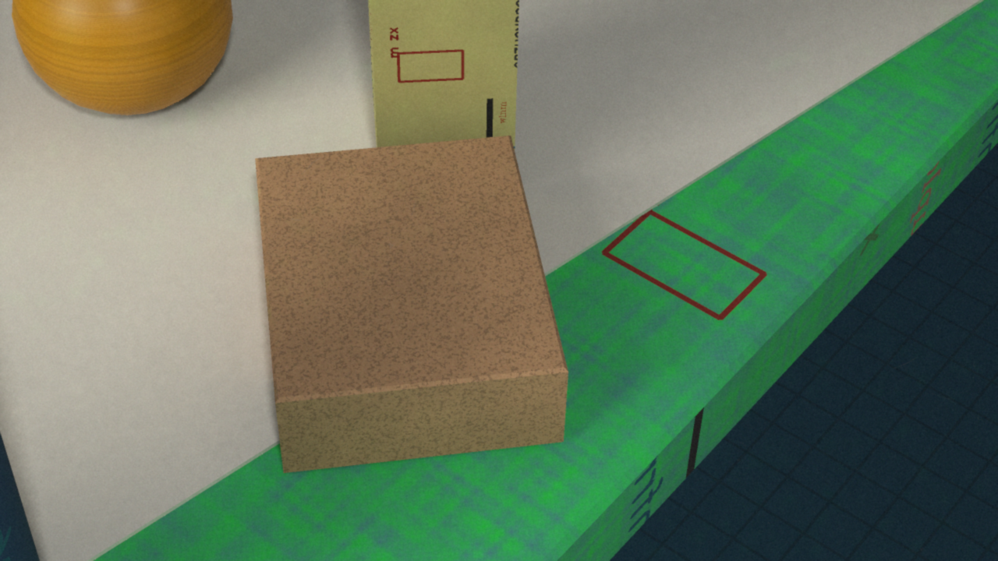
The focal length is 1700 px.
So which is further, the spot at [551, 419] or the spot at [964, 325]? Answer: spot at [964, 325]
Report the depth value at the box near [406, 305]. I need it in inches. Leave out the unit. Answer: 15.6
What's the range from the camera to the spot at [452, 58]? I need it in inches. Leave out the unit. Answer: 16.9
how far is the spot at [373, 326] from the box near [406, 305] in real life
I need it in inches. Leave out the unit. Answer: 0.4
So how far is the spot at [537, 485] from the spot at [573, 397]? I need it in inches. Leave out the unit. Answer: 1.1
